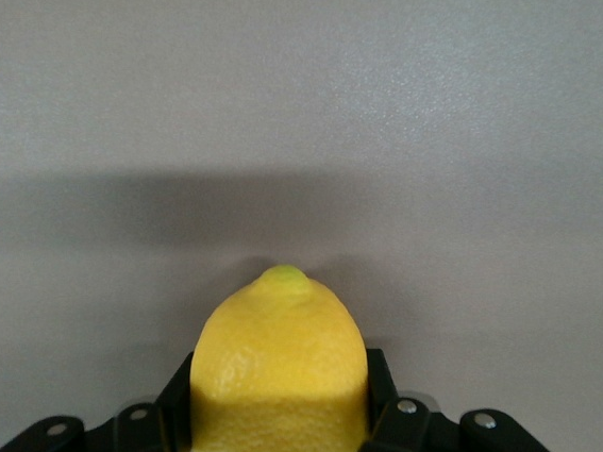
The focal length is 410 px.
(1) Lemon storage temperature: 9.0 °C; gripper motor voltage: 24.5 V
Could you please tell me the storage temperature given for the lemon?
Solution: The lemon's storage temperature is given as 9.0 °C.
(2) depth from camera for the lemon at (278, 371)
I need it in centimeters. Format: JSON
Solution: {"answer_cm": 11.6}
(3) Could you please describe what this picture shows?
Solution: The picture shows a yellow lemon between the black fingers of a gripper, in front of a plain grey surface with soft shadows on it.
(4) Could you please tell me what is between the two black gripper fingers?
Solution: A lemon is between the two black gripper fingers.
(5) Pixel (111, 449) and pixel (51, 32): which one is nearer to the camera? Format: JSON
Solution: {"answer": "pixel (111, 449)"}
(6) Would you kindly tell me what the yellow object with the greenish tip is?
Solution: The yellow object with the greenish tip is a lemon.
